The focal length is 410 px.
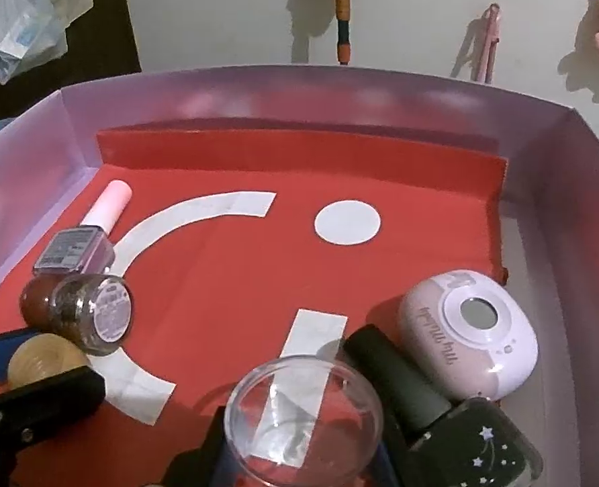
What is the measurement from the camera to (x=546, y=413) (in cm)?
12.4

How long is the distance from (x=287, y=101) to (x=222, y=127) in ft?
0.143

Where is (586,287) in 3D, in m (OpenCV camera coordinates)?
(0.118, 0.013, 0.139)

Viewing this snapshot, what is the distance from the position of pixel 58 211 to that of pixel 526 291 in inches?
10.86

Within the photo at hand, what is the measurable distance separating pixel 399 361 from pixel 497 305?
0.041 metres

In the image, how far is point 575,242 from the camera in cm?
15.4

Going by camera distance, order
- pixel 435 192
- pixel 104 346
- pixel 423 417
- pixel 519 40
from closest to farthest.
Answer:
pixel 423 417
pixel 104 346
pixel 435 192
pixel 519 40

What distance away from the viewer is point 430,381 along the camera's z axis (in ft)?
0.390

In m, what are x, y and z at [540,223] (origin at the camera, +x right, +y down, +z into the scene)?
(0.129, -0.016, 0.195)

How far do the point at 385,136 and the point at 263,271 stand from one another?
97mm

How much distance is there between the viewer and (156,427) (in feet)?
0.427

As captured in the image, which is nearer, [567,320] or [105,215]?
[567,320]

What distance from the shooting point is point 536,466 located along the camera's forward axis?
9.2cm

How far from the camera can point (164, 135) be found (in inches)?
9.45

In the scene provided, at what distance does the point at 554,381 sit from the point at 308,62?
117.5 cm

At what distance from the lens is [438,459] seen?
0.097 m

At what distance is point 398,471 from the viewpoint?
0.080 metres

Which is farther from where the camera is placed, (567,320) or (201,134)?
(201,134)

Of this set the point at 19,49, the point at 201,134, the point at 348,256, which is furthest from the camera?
the point at 19,49

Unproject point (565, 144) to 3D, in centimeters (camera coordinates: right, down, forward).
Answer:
(13.1, -5.5, 17.2)

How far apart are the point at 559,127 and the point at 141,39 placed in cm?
135.5

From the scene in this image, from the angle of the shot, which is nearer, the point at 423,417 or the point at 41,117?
the point at 423,417

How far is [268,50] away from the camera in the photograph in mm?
1145
